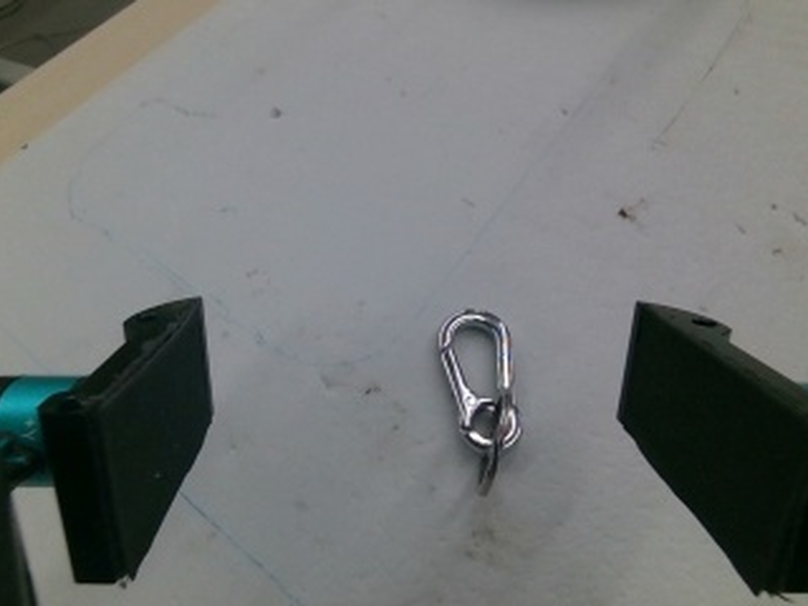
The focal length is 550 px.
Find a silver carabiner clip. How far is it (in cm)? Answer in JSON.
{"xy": [488, 440], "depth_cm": 16.5}
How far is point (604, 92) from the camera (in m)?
0.236
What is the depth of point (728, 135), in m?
0.216
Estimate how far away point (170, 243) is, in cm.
22.0
